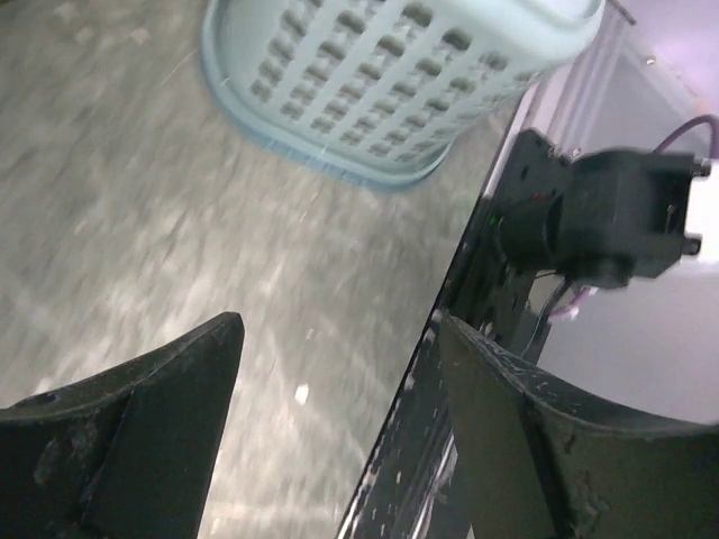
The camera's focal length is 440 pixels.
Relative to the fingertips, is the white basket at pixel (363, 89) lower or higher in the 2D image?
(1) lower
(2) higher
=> (2) higher
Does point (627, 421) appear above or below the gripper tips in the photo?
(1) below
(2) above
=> (1) below
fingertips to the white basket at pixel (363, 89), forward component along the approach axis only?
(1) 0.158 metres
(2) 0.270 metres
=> (1) 0.158 metres
